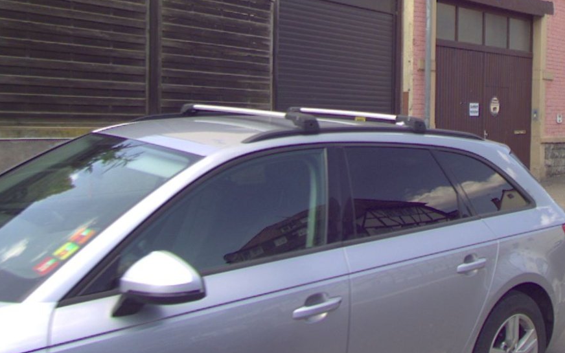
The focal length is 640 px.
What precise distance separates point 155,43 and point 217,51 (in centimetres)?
92

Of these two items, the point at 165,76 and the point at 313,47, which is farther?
the point at 313,47

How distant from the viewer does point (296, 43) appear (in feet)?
29.8

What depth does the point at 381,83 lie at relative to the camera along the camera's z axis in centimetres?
1032

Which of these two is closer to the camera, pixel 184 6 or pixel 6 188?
pixel 6 188

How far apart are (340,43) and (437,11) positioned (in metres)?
2.39

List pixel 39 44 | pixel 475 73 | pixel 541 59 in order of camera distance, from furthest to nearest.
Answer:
pixel 541 59 → pixel 475 73 → pixel 39 44

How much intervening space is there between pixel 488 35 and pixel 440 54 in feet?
12.8

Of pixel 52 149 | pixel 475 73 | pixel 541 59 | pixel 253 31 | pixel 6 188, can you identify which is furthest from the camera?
pixel 541 59

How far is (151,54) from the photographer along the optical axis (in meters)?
7.30

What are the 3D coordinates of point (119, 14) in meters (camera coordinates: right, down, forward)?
(-1.75, -1.69, 7.02)

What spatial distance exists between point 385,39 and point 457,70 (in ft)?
6.95

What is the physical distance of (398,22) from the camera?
10540mm

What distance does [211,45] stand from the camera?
7800 millimetres

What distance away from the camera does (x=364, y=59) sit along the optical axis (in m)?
10.0

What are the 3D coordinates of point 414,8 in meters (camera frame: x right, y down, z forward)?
(2.22, -2.71, 10.48)

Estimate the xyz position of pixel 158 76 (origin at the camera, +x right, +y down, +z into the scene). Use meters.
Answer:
(-1.39, -1.10, 7.38)

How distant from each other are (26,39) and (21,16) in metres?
0.22

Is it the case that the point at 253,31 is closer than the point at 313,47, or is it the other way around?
the point at 253,31

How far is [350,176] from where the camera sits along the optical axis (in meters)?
3.47

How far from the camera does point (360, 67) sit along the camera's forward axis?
10.00 metres

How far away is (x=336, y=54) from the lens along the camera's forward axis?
9.64 metres

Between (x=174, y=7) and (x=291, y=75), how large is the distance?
86.9 inches
